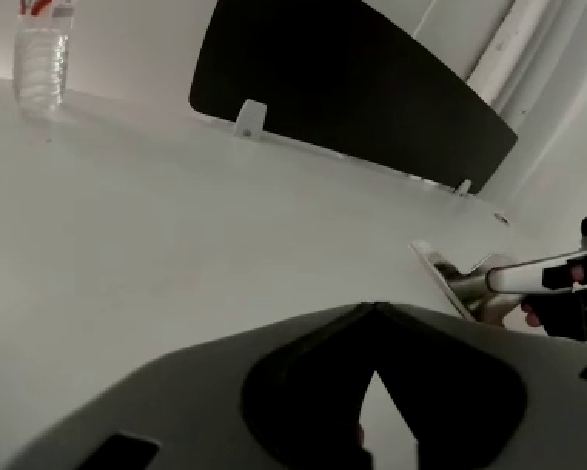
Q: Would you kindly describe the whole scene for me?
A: A wide, pale surface fills much of the view, with a dark panel held upright by light-coloured clips towards the back and a clear plastic bottle at the upper left. On the right, a metallic tool with a flat head and a light-coloured handle is being held against the surface. Dark gripper jaws fill the bottom of the view, and the lighting is rather dim.
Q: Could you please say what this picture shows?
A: It shows a pale surface with a dark panel standing on it, a clear bottle to the left, and a metal tool held at the right, seen above the dark jaws of a gripper.
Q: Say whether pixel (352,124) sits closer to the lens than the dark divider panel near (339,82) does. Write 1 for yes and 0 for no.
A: 0
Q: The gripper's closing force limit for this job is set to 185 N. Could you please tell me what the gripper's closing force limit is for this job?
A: The gripper's closing force limit is 185 N.
